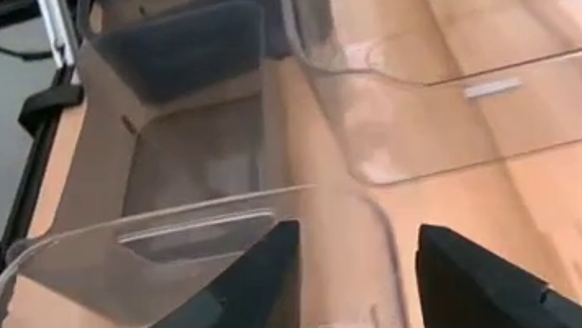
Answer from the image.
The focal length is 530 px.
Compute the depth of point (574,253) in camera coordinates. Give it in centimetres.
27.8 centimetres
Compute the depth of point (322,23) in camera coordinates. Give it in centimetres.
41.6 centimetres
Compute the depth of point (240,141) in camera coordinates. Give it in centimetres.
39.8 centimetres
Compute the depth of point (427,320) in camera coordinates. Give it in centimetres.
9.8 centimetres
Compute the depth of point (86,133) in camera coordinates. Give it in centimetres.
37.4 centimetres
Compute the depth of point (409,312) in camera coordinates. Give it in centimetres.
28.3 centimetres
